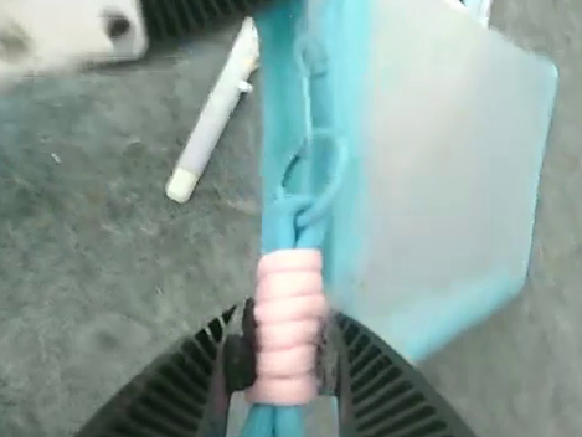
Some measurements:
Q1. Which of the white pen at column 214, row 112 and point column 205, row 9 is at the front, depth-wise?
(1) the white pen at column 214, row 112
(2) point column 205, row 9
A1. (2)

